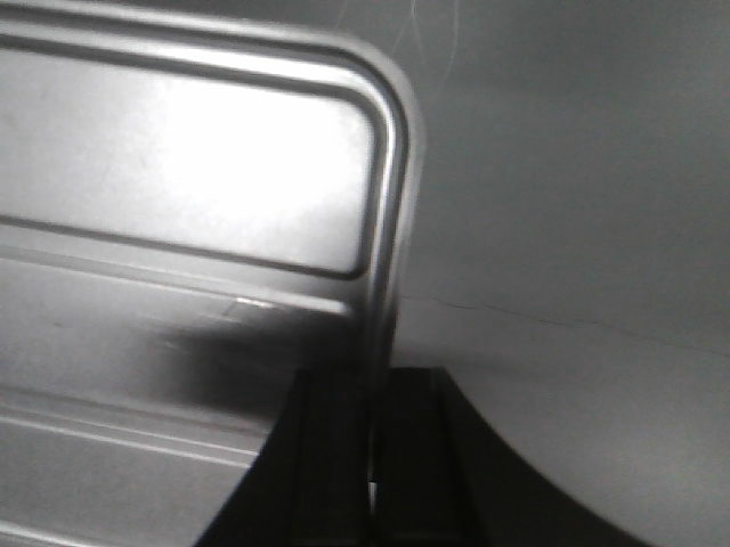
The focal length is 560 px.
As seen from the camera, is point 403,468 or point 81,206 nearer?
point 403,468

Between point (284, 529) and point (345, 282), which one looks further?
point (345, 282)

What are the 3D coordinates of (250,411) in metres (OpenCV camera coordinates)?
(-0.026, 0.035, 0.127)

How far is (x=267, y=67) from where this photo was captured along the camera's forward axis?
0.353ft

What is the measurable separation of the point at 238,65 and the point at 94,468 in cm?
9.9

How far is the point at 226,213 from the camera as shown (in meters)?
0.12

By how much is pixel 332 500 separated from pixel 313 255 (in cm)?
5.3

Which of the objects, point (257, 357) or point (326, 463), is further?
point (257, 357)

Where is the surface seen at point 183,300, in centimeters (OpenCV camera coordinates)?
(-3.8, 1.0, 11.8)

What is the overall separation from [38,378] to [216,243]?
0.05 meters

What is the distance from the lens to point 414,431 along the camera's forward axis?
9.4 cm

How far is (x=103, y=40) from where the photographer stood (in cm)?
10.9

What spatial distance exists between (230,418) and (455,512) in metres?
0.07

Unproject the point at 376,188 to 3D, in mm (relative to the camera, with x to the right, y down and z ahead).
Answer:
(3, -13, 113)

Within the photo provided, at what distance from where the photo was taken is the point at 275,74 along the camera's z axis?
108 millimetres

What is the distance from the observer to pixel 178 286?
118mm

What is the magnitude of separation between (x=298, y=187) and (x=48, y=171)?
52 mm

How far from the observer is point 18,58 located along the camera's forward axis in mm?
114

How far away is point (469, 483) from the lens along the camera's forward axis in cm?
7.5

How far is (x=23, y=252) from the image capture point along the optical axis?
0.12 m
